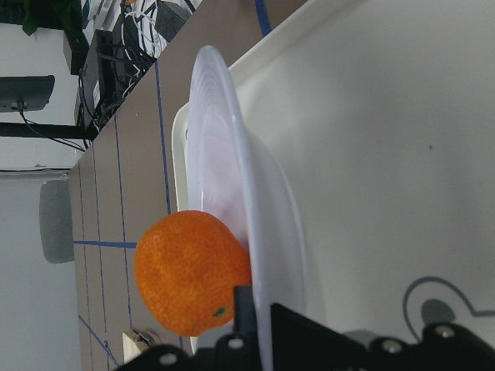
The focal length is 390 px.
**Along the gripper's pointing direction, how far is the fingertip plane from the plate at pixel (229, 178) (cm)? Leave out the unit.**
9.8

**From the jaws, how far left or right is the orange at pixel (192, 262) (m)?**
0.031 to the left

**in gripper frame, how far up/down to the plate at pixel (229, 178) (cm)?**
4.2 up

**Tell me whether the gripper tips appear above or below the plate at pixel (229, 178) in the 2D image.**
below

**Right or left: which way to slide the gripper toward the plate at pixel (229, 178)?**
left

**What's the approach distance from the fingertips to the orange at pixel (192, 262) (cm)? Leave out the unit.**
3.2

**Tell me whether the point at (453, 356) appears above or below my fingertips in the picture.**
below

